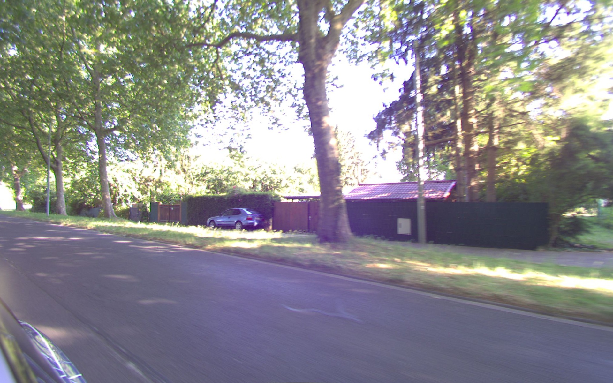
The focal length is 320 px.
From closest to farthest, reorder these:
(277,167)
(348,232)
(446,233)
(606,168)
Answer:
1. (348,232)
2. (606,168)
3. (446,233)
4. (277,167)

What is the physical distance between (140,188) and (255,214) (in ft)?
66.4

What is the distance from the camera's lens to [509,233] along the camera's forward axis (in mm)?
11493

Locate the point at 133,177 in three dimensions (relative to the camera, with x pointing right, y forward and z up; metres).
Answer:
(-17.49, 33.14, 1.34)

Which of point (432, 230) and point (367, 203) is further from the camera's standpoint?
point (367, 203)

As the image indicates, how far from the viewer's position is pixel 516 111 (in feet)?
38.9

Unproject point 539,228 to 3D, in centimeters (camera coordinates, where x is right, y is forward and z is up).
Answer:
(819, 1097, -127)

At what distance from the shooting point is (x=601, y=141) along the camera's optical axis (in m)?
8.76

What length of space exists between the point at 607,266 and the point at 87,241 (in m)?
14.9

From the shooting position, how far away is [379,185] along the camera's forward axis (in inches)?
796

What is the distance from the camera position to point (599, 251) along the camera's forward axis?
9741 millimetres

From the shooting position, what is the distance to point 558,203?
10.7 metres

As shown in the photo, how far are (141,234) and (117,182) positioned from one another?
21.4 meters

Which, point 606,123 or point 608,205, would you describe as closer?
point 606,123

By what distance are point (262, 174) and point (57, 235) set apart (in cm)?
1571

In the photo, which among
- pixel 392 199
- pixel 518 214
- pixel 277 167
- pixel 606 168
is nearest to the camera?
pixel 606 168

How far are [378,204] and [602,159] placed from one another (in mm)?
8140

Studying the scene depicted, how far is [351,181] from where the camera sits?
61.4 metres

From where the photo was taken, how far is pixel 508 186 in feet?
51.7

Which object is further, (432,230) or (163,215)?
(163,215)

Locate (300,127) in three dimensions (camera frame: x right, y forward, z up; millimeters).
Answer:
(-40, 14317, 2763)

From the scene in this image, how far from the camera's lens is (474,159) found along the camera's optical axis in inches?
552

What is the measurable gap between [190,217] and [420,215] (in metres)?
18.7
